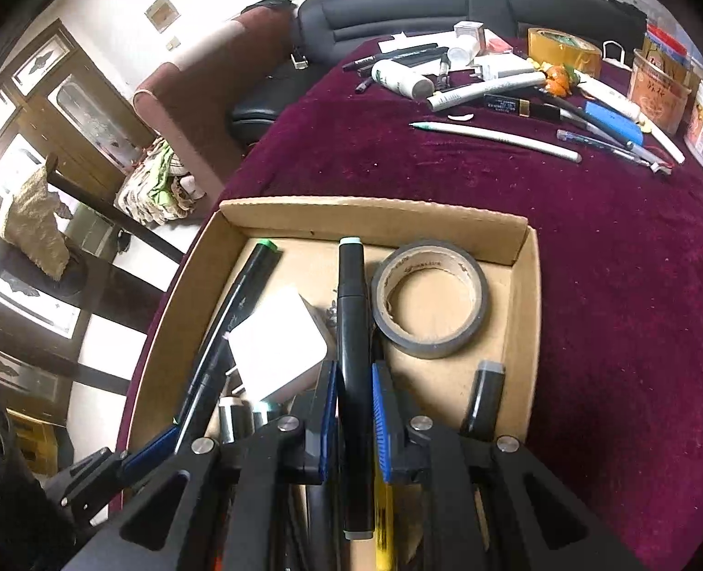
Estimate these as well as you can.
Measure how far the spot at pixel (373,221) and the spot at pixel (172,200) are from each other. Measure in m. Roughly is fine.
1.49 m
Out of the spot at pixel (306,187) and the spot at pixel (178,177), which is closer in?
The spot at pixel (306,187)
Looking at this photo, what's the depth of the spot at pixel (341,336)? Measure in m. Roughly is fine.
0.13 m
how far apart the spot at pixel (496,145) and the spot at pixel (306,187)
Measure in m. Roughly is fine.
0.16 m
What's the depth of the spot at pixel (431,167) in this frame? Measure in m. Roughly is fine.
0.19 m
